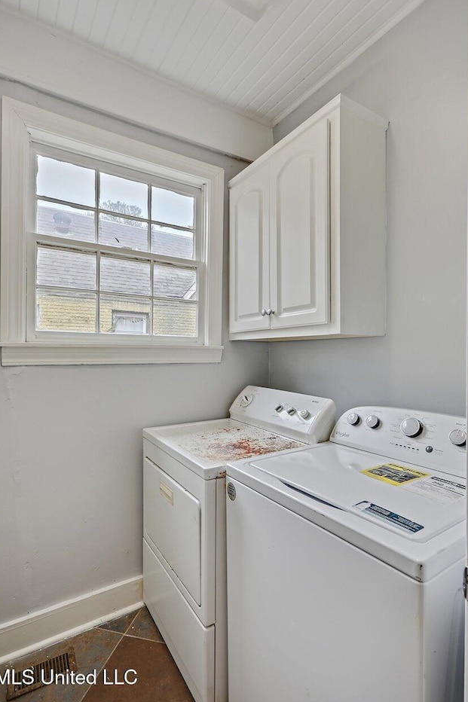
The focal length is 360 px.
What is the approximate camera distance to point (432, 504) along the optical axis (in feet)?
3.02

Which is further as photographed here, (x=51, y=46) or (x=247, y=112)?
(x=247, y=112)

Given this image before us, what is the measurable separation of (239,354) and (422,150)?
1326 mm

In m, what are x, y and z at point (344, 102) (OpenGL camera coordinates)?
(0.43, 0.97, -1.41)

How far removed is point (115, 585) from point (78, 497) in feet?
1.62

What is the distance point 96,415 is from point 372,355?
132cm

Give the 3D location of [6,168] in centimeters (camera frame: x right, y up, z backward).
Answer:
(-96, 77, -152)

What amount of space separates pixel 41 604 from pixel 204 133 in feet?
8.09

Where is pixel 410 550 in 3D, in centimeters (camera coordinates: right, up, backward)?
(34, -39, -71)

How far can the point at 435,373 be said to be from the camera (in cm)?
138

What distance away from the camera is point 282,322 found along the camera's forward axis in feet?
5.60

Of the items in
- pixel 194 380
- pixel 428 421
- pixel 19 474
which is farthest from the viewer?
pixel 194 380

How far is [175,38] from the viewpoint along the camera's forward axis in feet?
5.32

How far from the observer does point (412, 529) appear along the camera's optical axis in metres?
0.79

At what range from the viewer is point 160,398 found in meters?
1.92

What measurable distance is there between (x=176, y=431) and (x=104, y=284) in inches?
32.6

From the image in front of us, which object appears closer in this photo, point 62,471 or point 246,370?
point 62,471

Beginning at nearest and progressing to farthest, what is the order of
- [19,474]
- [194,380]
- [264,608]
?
[264,608] → [19,474] → [194,380]

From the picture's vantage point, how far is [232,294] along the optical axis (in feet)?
6.85

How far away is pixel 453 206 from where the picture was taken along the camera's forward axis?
1321mm

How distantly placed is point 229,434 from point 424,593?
116cm

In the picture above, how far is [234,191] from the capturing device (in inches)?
82.1

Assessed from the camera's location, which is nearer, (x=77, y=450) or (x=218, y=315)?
(x=77, y=450)
